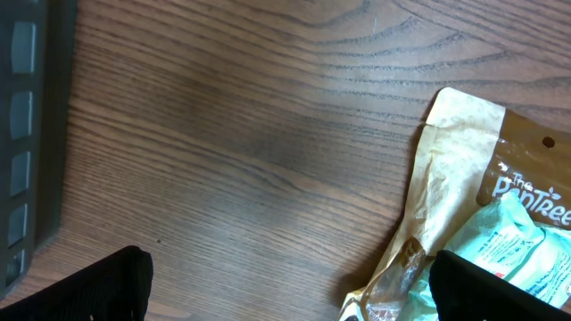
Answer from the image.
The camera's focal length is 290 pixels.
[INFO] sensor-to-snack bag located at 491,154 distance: 188 millimetres
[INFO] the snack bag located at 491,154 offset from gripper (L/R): 135 millimetres to the right
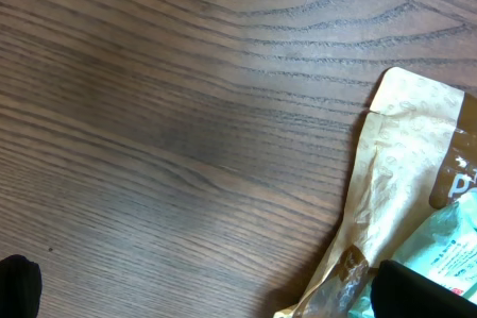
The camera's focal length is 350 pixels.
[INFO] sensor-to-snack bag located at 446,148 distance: 188 millimetres
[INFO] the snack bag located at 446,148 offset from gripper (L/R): 136 millimetres to the right
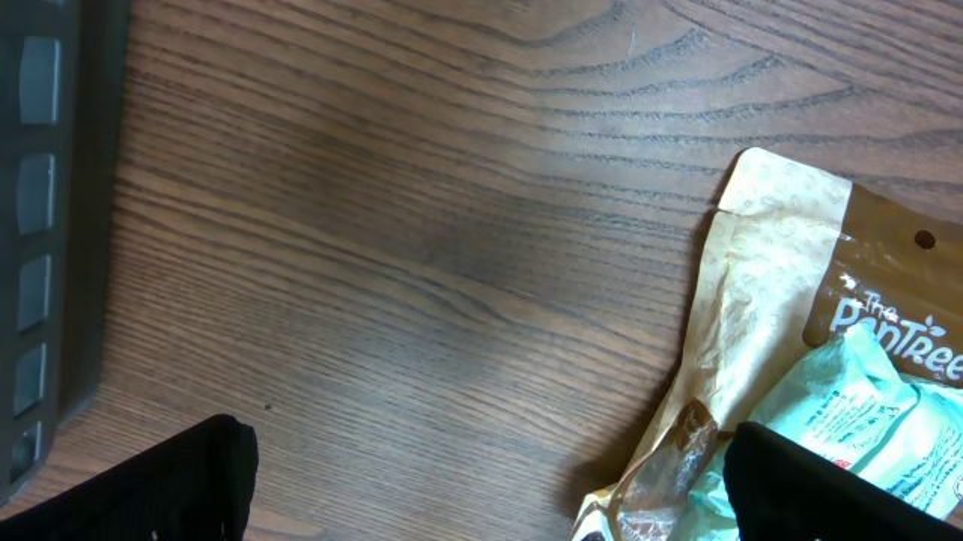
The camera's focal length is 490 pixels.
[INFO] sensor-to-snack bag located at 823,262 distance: 189 millimetres
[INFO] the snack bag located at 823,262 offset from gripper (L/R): 133 millimetres to the right
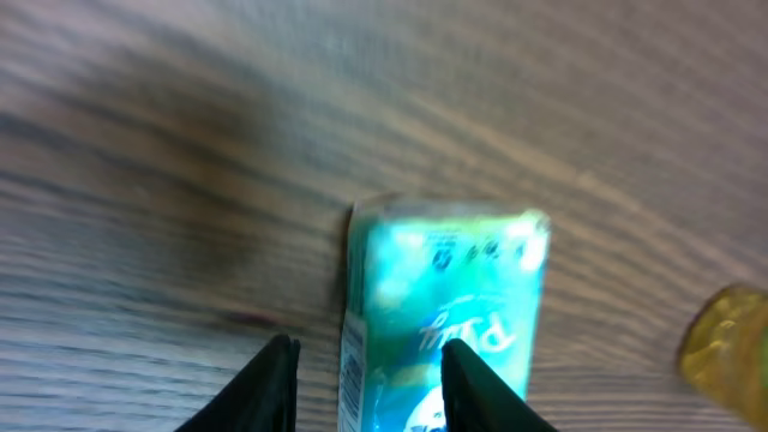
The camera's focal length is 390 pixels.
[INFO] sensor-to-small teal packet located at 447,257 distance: 94 millimetres
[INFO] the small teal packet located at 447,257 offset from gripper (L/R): 16 millimetres to the right
